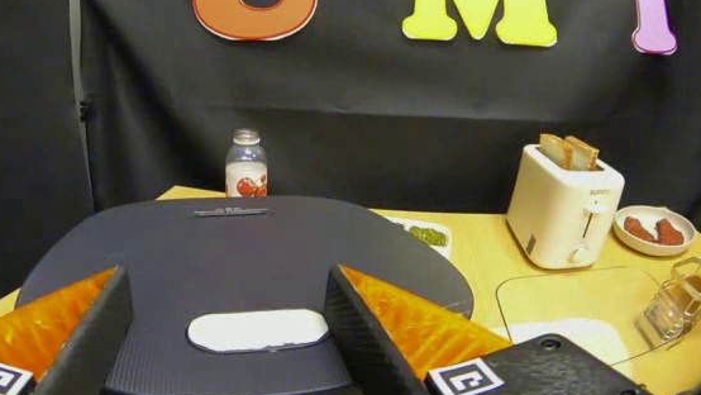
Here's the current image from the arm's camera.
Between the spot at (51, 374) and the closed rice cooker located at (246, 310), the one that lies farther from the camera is the closed rice cooker located at (246, 310).
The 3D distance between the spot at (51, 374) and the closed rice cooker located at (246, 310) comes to 8.7 cm.
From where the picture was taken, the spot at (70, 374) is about 7.5 cm away.
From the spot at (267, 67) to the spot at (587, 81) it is 70.2 cm.
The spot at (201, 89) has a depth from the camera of 74.8 cm.
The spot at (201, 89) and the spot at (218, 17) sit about 17.4 cm from each other.
